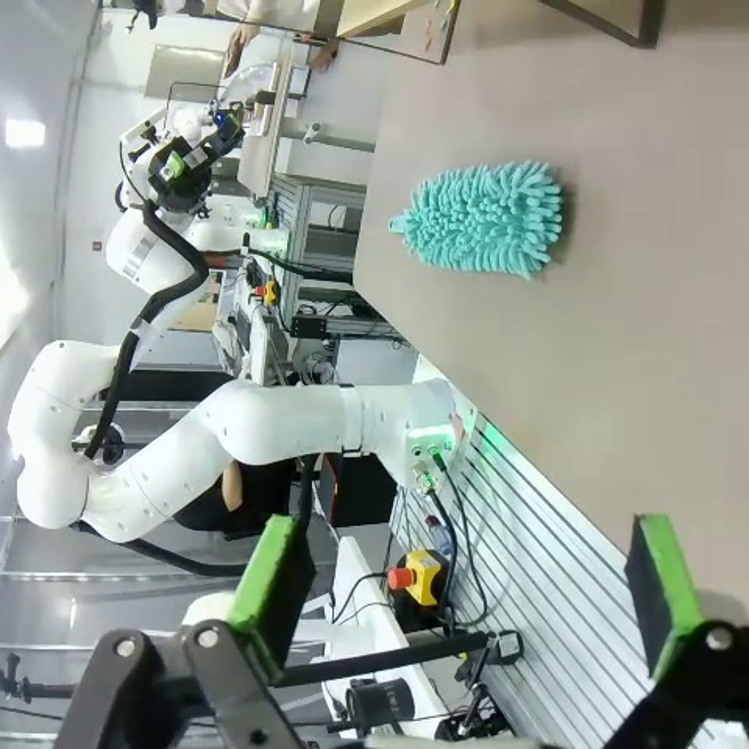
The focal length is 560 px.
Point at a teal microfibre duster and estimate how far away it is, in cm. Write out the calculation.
Position in the image: (489, 219)
Opposite edges: (470, 270), (483, 166)
Size in the image = sqrt((483 - 470)**2 + (270 - 166)**2) = 105 px
Physical size ~ 11.3 cm
Distance = focal length * physical size / size in the image = 560 * 11.3 / 105 = 60.3 cm
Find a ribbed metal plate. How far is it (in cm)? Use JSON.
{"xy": [548, 568], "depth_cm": 73.3}
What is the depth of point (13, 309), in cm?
360.3
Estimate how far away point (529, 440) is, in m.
0.547
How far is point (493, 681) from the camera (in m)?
0.813
